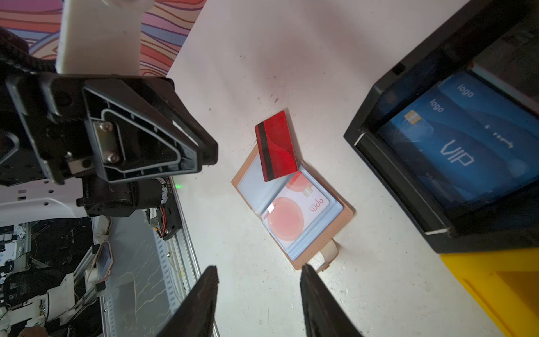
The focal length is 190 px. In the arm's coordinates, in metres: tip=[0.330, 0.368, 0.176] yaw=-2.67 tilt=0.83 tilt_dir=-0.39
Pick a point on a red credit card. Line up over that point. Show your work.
Red credit card: pixel (276, 149)
Going straight down, the gripper lands at: (333, 228)
Gap right in the picture ≈ -0.073 m
Gap up in the picture ≈ 0.098 m
Picture right, in the arm's axes = (cos(yaw), sin(yaw)) = (cos(-2.67), sin(-2.67)) = (-0.891, -0.454)
Picture up, in the arm's axes = (-sin(yaw), cos(yaw)) = (0.454, -0.891)
Move = gap right * picture right + gap up * picture up = -0.073 * (-0.891, -0.454) + 0.098 * (0.454, -0.891) = (0.110, -0.054) m
New position = tip + move = (0.330, 0.368) + (0.110, -0.054) = (0.440, 0.314) m
Length of the move = sqrt(0.110^2 + (-0.054)^2) = 0.123 m
Lined up before moving (within 0.02 m)? 0.123 >= 0.02, so no
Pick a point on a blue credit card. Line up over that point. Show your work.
Blue credit card: pixel (463, 136)
Going straight down, the gripper lands at: (333, 228)
Gap right in the picture ≈ 0.110 m
Gap up in the picture ≈ 0.081 m
Picture right, in the arm's axes = (cos(yaw), sin(yaw)) = (cos(-2.67), sin(-2.67)) = (-0.891, -0.454)
Picture up, in the arm's axes = (-sin(yaw), cos(yaw)) = (0.454, -0.891)
Move = gap right * picture right + gap up * picture up = 0.110 * (-0.891, -0.454) + 0.081 * (0.454, -0.891) = (-0.061, -0.122) m
New position = tip + move = (0.330, 0.368) + (-0.061, -0.122) = (0.269, 0.246) m
Length of the move = sqrt((-0.061)^2 + (-0.122)^2) = 0.136 m
Lined up before moving (within 0.02 m)? 0.136 >= 0.02, so no
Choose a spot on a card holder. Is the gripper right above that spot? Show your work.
Card holder: pixel (257, 191)
Going straight down, the gripper lands at: (333, 228)
Gap right in the picture ≈ -0.107 m
Gap up in the picture ≈ 0.042 m
Picture right, in the arm's axes = (cos(yaw), sin(yaw)) = (cos(-2.67), sin(-2.67)) = (-0.891, -0.454)
Picture up, in the arm's axes = (-sin(yaw), cos(yaw)) = (0.454, -0.891)
Move = gap right * picture right + gap up * picture up = -0.107 * (-0.891, -0.454) + 0.042 * (0.454, -0.891) = (0.114, 0.011) m
New position = tip + move = (0.330, 0.368) + (0.114, 0.011) = (0.444, 0.379) m
Length of the move = sqrt(0.114^2 + 0.011^2) = 0.115 m
Lined up (within 0.02 m)? 0.115 >= 0.02, so no
